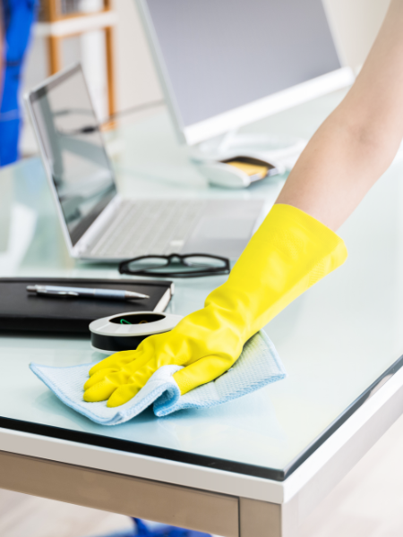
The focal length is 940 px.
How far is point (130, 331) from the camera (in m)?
0.927
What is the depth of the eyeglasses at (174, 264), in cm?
121.5
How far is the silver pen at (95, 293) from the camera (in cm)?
104.5
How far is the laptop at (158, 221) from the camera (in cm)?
137.8
